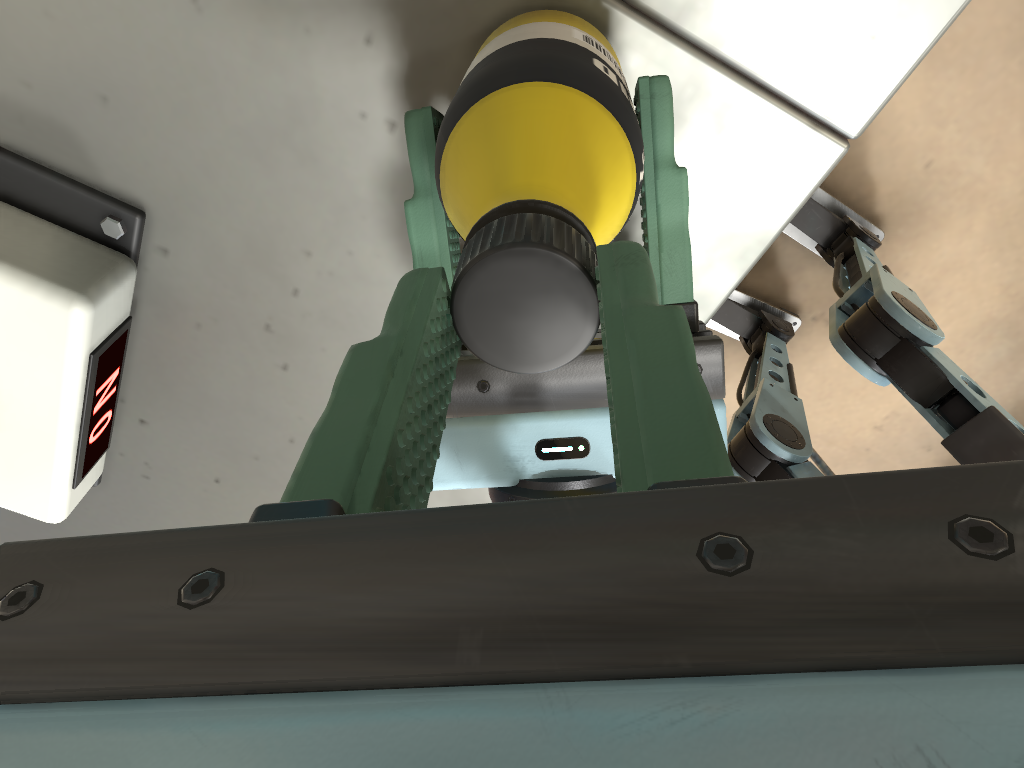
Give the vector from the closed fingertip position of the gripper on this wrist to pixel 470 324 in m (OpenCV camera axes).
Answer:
(-0.012, 0.007, -0.003)

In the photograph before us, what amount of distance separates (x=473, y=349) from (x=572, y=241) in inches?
1.30

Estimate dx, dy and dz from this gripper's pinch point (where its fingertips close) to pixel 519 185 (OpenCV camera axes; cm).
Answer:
(-0.1, -3.0, 1.6)

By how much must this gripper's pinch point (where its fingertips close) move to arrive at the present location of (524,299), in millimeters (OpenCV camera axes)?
(0, 2, -8)

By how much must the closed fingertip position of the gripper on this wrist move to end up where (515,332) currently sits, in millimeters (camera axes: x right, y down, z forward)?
(-2, 9, -2)

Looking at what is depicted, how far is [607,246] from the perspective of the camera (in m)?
0.141

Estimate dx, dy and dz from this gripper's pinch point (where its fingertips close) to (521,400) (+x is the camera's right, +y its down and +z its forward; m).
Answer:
(0.000, 0.026, 0.077)

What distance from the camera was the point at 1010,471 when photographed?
2.38 inches

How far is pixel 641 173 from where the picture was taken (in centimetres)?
20.8

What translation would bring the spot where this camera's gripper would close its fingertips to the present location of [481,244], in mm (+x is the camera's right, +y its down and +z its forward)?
(-10, -9, -9)

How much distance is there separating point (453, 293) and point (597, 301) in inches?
1.23

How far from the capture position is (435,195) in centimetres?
22.9

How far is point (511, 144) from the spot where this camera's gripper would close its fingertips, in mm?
50

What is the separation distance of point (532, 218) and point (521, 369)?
0.034 meters

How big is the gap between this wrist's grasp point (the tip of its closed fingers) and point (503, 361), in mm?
16

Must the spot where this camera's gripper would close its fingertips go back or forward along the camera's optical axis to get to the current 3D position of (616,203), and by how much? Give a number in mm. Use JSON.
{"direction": "forward", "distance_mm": 40}

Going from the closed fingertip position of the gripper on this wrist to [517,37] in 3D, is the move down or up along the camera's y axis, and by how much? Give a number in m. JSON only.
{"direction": "up", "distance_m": 0.097}

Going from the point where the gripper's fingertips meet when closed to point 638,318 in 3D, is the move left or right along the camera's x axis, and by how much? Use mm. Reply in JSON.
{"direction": "right", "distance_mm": 19}

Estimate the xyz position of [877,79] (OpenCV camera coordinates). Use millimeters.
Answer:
(154, -128, 280)

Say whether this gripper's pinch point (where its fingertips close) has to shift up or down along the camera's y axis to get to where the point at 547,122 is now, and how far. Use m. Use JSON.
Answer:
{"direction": "up", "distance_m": 0.050}
